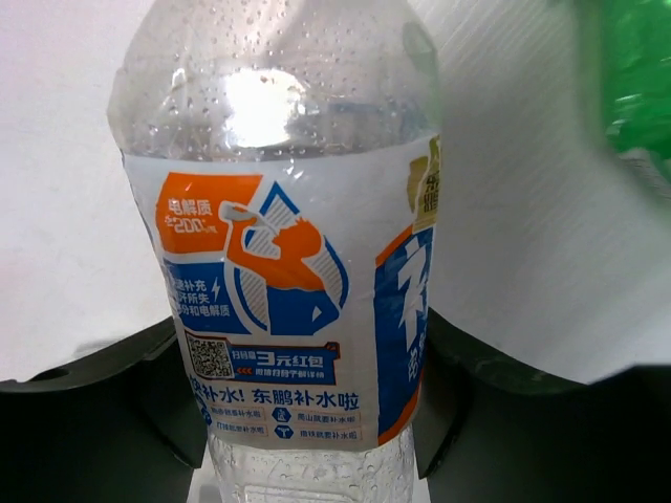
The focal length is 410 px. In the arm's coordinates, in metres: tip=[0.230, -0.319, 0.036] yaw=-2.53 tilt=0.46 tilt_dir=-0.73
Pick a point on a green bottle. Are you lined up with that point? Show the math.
Green bottle: pixel (634, 25)
Where the gripper would land: (312, 301)
Error right in the image ~ 0.089 m
Error up in the image ~ 0.088 m
Image right, in the arm's axes = (cos(yaw), sin(yaw)) = (cos(-2.53), sin(-2.53)) = (-0.819, -0.574)
Image up, in the arm's axes = (-sin(yaw), cos(yaw)) = (0.574, -0.819)
Move = error right * image right + error up * image up = 0.089 * (-0.819, -0.574) + 0.088 * (0.574, -0.819) = (-0.022, -0.123) m
New position = tip + move = (0.230, -0.319) + (-0.022, -0.123) = (0.208, -0.442) m
Distance to move = sqrt((-0.022)**2 + (-0.123)**2) = 0.125 m
Lined up (within 0.02 m)? 0.125 >= 0.02, so no
